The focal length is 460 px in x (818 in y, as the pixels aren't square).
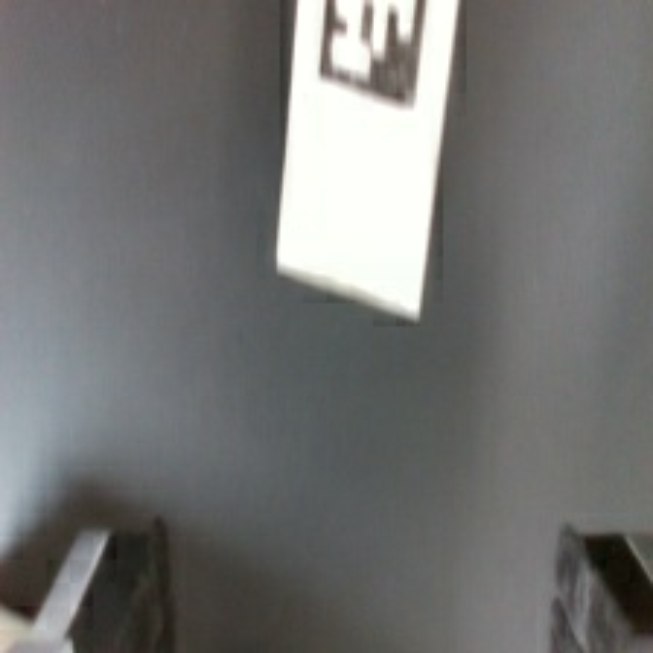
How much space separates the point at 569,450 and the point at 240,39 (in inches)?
4.33

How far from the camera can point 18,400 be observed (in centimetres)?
12.8

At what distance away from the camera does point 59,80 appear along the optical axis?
117mm

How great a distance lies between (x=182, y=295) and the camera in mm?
124

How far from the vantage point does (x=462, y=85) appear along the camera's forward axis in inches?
4.65

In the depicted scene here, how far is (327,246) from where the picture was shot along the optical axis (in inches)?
3.64

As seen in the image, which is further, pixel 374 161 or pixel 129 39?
pixel 129 39

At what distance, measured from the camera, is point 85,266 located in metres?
0.123

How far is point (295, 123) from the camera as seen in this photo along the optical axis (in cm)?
9.1

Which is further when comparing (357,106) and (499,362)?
(499,362)

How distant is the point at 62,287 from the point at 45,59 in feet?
0.108

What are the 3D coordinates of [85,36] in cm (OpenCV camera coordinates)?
(-6.2, -4.0, 11.6)

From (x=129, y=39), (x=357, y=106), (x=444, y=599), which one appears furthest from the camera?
(x=444, y=599)

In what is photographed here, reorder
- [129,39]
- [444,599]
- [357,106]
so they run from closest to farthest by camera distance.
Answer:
[357,106] < [129,39] < [444,599]

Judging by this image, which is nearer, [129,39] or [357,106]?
[357,106]

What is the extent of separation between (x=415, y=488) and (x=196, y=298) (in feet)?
0.224

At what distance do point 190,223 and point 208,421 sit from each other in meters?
0.031

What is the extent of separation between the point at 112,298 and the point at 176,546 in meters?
0.044

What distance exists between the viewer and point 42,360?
0.126 metres

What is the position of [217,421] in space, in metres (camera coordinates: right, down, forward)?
(-0.032, 0.016, 0.129)

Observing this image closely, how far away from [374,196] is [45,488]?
0.106 meters

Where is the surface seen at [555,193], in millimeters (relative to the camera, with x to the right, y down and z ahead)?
(59, -19, 122)

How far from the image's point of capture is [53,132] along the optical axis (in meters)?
0.119
